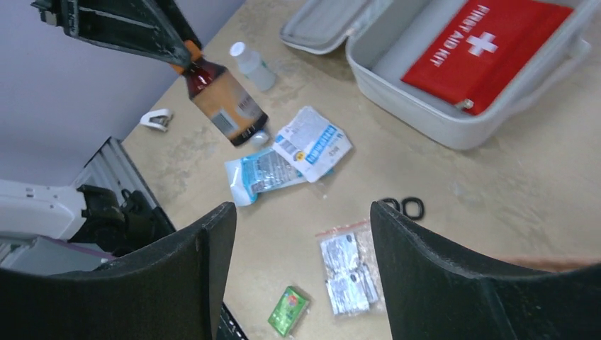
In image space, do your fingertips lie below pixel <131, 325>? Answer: No.
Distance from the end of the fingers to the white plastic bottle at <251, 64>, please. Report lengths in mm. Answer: Roughly 441 mm.
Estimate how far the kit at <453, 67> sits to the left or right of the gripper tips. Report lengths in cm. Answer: Looks like 21.0 cm right.
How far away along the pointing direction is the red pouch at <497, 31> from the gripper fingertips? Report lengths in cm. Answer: I'd say 33.7 cm.
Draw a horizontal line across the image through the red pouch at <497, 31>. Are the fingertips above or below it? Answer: The fingertips appear below the red pouch at <497, 31> in the image.
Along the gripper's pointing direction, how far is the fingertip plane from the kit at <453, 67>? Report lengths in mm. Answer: 305 mm or so.
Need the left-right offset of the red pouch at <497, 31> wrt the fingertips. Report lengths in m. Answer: About 0.267 m right, I think.
